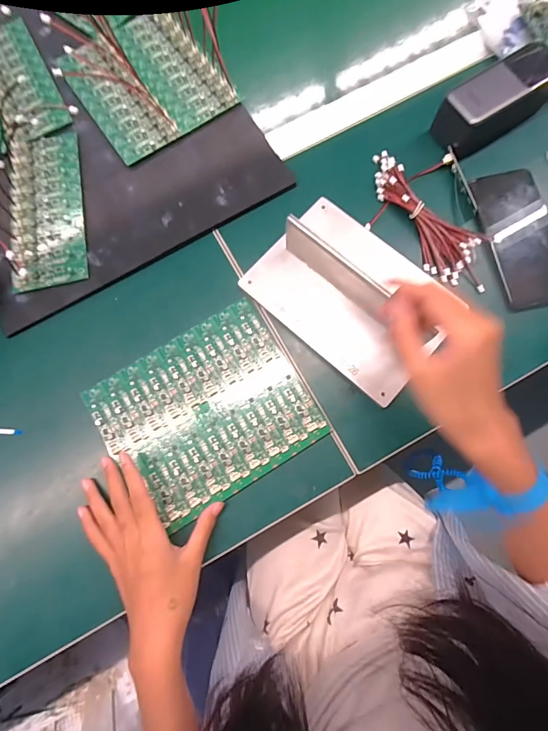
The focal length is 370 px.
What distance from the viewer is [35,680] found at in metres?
0.594

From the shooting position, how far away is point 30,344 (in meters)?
0.404

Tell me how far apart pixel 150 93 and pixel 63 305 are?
0.282m

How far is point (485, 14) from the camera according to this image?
1.556 ft

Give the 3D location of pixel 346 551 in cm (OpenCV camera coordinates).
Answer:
(9.4, 24.2, 48.6)

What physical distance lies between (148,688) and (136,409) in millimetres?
227

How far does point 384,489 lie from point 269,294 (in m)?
0.314

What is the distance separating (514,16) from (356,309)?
41.7 centimetres

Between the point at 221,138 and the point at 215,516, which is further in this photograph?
the point at 221,138

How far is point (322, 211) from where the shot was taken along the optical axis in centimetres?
41.7

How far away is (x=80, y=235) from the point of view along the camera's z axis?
16.51 inches

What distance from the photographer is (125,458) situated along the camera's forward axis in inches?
13.57

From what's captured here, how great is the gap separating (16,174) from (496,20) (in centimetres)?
61.0

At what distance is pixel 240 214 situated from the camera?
1.403 ft

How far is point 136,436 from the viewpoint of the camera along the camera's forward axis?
0.371 m

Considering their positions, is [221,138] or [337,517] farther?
[337,517]

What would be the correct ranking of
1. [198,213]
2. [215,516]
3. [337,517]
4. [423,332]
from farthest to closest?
[337,517], [198,213], [215,516], [423,332]

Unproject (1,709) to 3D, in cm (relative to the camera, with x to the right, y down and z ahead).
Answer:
(-42.5, 53.6, 58.4)

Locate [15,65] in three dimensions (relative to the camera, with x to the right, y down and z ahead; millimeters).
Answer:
(-331, -384, 480)

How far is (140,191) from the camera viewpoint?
431 mm

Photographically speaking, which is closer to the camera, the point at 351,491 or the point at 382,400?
the point at 382,400

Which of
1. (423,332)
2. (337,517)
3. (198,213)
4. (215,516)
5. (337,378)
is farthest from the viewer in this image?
(337,517)

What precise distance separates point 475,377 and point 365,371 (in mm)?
139
